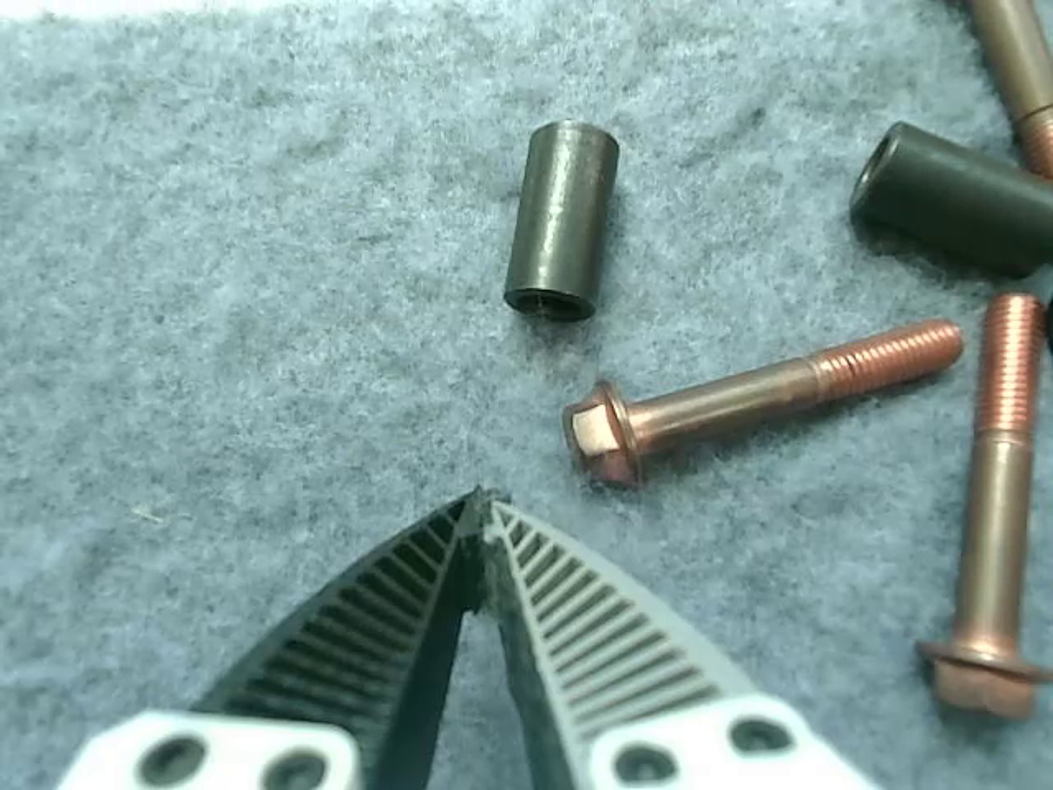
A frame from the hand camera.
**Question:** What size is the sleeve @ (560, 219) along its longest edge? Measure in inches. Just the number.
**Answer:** 1.4

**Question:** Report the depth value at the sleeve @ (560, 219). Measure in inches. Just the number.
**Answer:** 5.3

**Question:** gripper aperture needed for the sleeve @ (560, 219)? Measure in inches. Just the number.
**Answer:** 0.7

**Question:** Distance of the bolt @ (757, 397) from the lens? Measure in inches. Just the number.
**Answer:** 5.2

